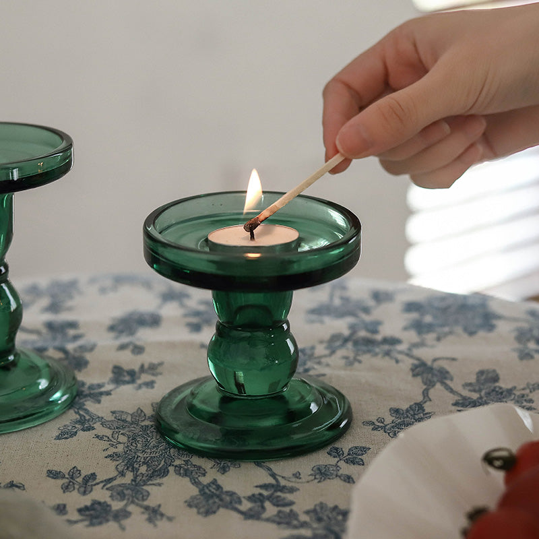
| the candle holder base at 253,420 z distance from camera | 0.47 meters |
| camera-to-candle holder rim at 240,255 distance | 0.42 meters |
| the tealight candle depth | 0.46 meters |
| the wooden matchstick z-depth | 0.47 meters |
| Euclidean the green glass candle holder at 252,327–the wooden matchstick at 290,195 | 0.06 meters |
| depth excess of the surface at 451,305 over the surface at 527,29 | 0.08 meters |
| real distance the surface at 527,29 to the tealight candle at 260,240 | 0.19 meters |
